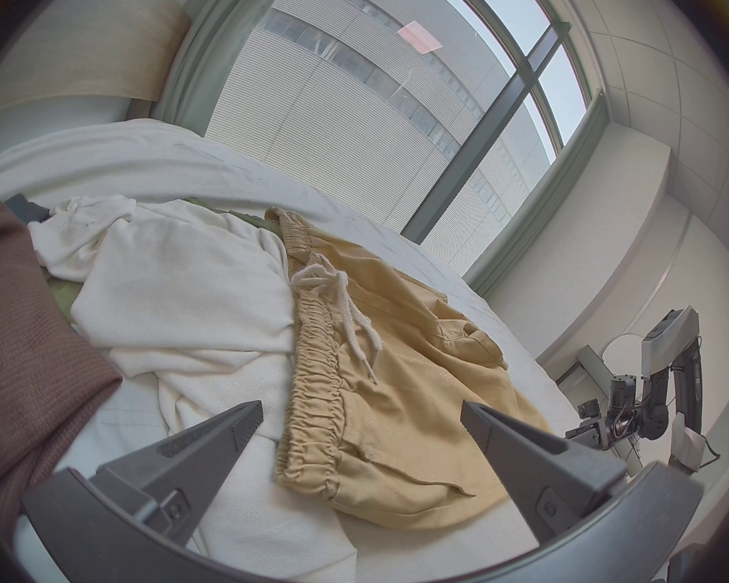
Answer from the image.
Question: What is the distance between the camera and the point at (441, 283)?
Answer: 77.6cm

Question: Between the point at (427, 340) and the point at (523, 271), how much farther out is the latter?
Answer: 146.6cm

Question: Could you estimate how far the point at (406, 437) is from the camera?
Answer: 14.6cm

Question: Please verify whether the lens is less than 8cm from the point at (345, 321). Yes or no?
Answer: no

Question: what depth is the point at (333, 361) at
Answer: 13.0cm

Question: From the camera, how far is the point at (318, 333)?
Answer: 13.3cm

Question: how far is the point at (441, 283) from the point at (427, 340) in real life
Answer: 55.7cm

